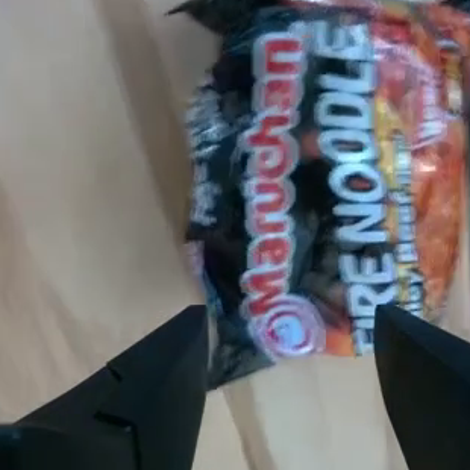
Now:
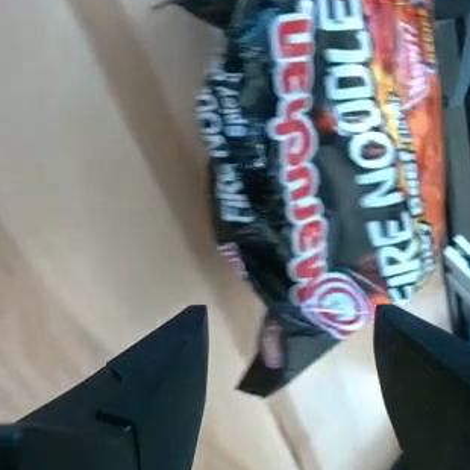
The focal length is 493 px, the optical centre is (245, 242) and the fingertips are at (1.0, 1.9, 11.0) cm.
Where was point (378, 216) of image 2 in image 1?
[354, 250]
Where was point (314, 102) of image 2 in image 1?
[299, 122]
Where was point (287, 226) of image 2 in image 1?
[245, 237]
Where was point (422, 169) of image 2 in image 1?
[421, 215]
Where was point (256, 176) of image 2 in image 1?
[230, 184]
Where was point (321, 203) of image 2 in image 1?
[290, 222]
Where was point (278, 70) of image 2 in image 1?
[259, 83]
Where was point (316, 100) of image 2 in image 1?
[301, 121]
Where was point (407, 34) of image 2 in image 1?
[424, 74]
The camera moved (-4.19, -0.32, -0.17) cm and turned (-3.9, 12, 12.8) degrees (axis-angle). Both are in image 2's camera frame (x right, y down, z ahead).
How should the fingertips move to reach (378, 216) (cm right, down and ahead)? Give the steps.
In image 1: (354, 250)
Lens distortion: small
Without the rotation = (354, 250) rotated by (3.9, -12, -12.8) degrees = (245, 204)
Parallax in x = 245 - 378 = -133 px
Pixels from centre = 245 - 245 = 0 px
Depth = (focal length · move right - pixels from centre · move ahead) / parallax = (493 · (-4.19) - 0 · (-0.17)) / (-133) = (-2065.67 - 0) / (-133) = -2065.67 / (-133) = 15.5 cm
Right of the camera = (x - centre x) · depth / focal length = (378 - 245) · 15.5 / 493 = 4.2 cm
Down from the camera = (y - centre y) · depth / focal length = (216 - 242) · 15.5 / 493 = -0.8 cm
Offset = (right, down, depth) - fingertips = (4.2, -0.8, 15.5) - (1.0, 1.9, 11.0) = (3.2, -2.7, 4.5) cm
Would closing now pinch that exact spot? no
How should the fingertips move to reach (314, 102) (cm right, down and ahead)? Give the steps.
In image 1: (299, 122)
Lens distortion: small
Without the rotation = (299, 122) rotated by (3.9, -12, -12.8) degrees = (164, 88)
Parallax in x = 164 - 314 = -150 px
Pixels from centre = 164 - 245 = -81 px
Depth = (focal length · move right - pixels from centre · move ahead) / parallax = (493 · (-4.19) - (-81) · (-0.17)) / (-150) = (-2065.67 - 13.77) / (-150) = -2079.44 / (-150) = 13.9 cm
Right of the camera = (x - centre x) · depth / focal length = (314 - 245) · 13.9 / 493 = 1.9 cm
Down from the camera = (y - centre y) · depth / focal length = (102 - 242) · 13.9 / 493 = -3.9 cm
Offset = (right, down, depth) - fingertips = (1.9, -3.9, 13.9) - (1.0, 1.9, 11.0) = (0.9, -5.8, 2.9) cm
Would closing now pinch that exact spot? no
